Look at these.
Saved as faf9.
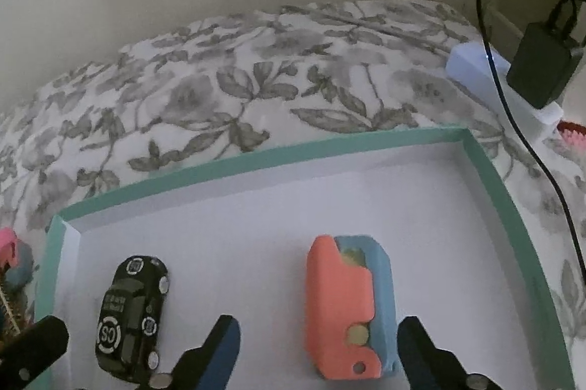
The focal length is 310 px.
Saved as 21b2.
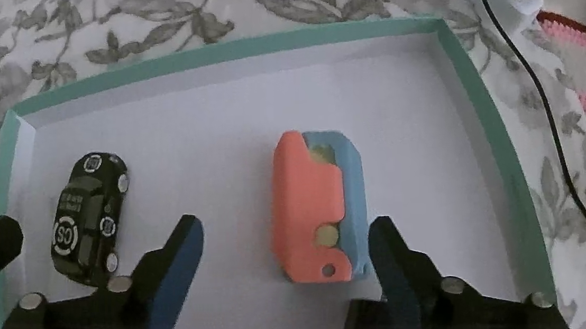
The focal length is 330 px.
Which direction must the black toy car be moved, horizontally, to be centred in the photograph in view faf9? right
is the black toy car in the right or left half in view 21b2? left
